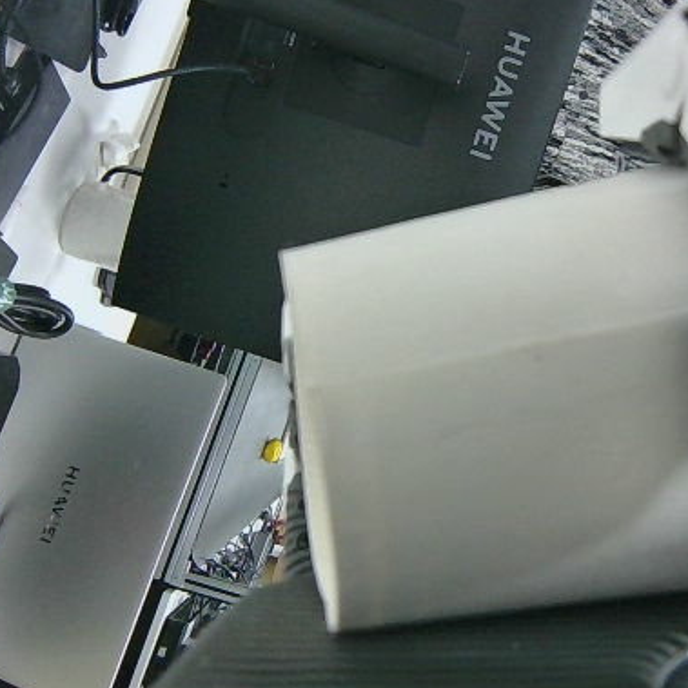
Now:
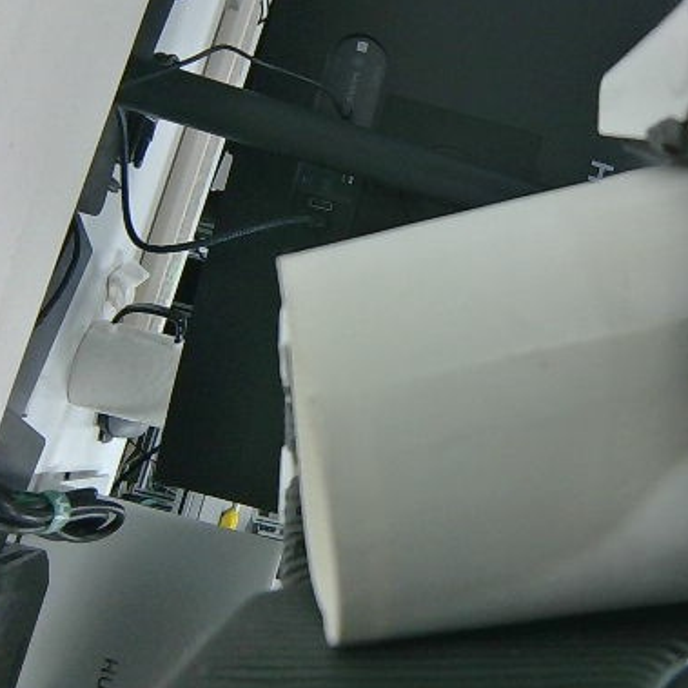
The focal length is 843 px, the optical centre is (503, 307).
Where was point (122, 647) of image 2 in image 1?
[85, 457]
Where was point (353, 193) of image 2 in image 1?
[294, 52]
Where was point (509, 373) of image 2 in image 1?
moved
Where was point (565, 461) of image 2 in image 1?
moved
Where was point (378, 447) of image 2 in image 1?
moved
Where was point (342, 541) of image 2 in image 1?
moved
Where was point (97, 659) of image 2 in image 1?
[63, 467]
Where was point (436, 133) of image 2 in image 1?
[369, 1]
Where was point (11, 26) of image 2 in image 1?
out of view
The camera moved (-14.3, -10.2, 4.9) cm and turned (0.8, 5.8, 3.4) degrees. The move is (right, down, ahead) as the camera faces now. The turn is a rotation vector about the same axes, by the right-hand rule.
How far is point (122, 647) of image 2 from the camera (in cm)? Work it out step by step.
In image 1: (85, 457)
Lens distortion: small
Without the rotation = (85, 457) rotated by (-0.8, -5.8, -3.4) degrees = (-18, 507)
Shift in x = -18 − 122 = -140 px
Pixels from centre = -18 − 503 = -521 px
Depth = (focal length × move right − pixels from centre × move ahead) ÷ shift = (843 × (-14.3) − (-521) × 4.9) ÷ (-140) = (-12054.9 − (-2552.9)) ÷ (-140) = -9502 ÷ (-140) = 67.9 cm
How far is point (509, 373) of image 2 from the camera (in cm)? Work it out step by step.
In image 1: it moved, so can't triangulate
Estimated depth ≈ 10.4 cm
